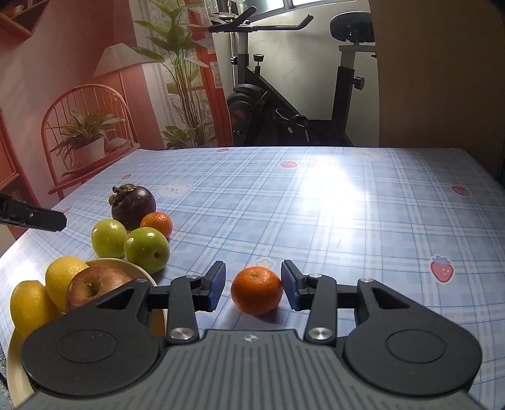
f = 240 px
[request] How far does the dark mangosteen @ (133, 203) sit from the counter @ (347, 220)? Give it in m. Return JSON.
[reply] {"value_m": 0.24}
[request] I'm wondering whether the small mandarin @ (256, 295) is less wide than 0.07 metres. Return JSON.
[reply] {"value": true}
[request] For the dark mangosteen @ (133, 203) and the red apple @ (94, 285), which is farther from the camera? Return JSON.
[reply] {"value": "dark mangosteen"}
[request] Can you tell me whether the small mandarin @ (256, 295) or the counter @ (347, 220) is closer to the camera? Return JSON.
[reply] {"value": "small mandarin"}
